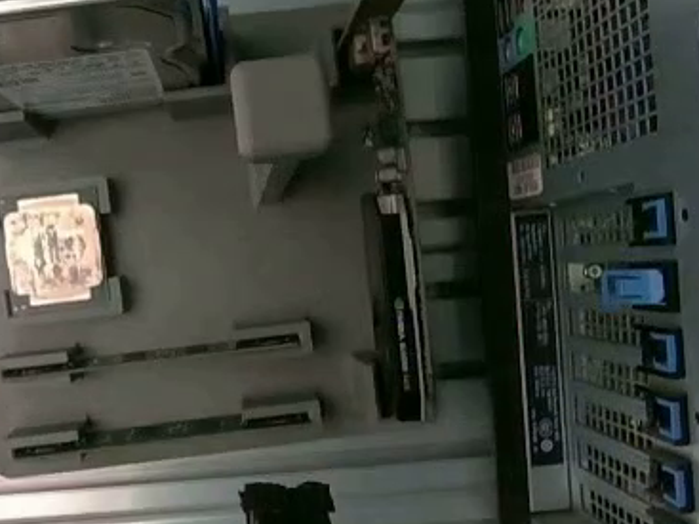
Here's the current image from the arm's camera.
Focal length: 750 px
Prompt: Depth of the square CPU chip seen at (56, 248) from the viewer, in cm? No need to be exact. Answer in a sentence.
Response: The square CPU chip seen at (56, 248) has a depth from the camera of 33 centimetres.

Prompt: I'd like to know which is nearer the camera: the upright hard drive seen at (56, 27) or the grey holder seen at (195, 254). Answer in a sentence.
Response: Between the upright hard drive seen at (56, 27) and the grey holder seen at (195, 254), the one more in the foreground is the upright hard drive.

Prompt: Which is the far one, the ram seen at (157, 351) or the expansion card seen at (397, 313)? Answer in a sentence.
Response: From the camera's viewpoint, the farther of the ram seen at (157, 351) and the expansion card seen at (397, 313) is the ram.

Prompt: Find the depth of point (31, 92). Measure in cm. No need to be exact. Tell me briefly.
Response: The distance from the camera to point (31, 92) is 29 centimetres.

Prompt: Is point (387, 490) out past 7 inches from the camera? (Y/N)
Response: Y

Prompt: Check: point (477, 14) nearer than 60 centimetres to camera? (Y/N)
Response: Y

